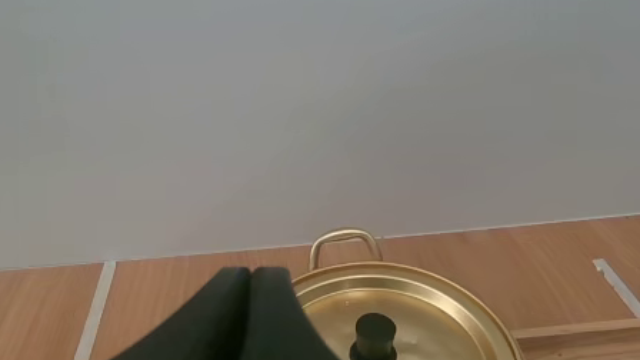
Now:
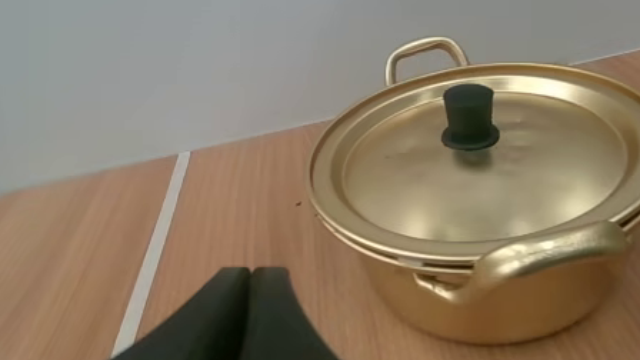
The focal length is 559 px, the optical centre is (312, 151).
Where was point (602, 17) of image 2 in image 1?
[496, 198]
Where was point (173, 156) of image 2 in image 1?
[99, 264]
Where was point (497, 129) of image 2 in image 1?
[396, 351]
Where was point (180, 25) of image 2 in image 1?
[127, 156]
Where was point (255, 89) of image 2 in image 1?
[187, 216]
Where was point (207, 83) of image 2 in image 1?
[144, 206]
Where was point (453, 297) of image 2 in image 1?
out of view
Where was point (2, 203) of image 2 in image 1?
out of view
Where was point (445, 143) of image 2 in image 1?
out of view
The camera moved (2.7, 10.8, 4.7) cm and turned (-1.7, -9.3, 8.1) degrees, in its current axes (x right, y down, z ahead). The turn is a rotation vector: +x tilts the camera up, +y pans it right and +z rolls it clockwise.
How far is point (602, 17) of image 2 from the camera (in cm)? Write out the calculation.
Same point in image 1: (496, 198)
Lens distortion: small
Without the rotation = (496, 198) rotated by (1.7, 9.3, -8.1) degrees = (607, 149)
Parallax in y = 149 - 17 = 132 px
Pixels from centre = 149 - 151 = -2 px
Depth = (focal length * move down - pixels from centre * move ahead) / parallax = (559 * 10.8 - (-2) * 4.7) / 132 = (6037.2 - (-9.4)) / 132 = 6046.6 / 132 = 45.8 cm
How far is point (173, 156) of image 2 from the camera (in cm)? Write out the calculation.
Same point in image 1: (99, 264)
Lens distortion: small
Without the rotation = (99, 264) rotated by (1.7, 9.3, -8.1) degrees = (214, 263)
Parallax in y = 263 - 156 = 107 px
Pixels from centre = 263 - 151 = 112 px
Depth = (focal length * move down - pixels from centre * move ahead) / parallax = (559 * 10.8 - 112 * 4.7) / 107 = (6037.2 - 526.4) / 107 = 5510.8 / 107 = 51.5 cm
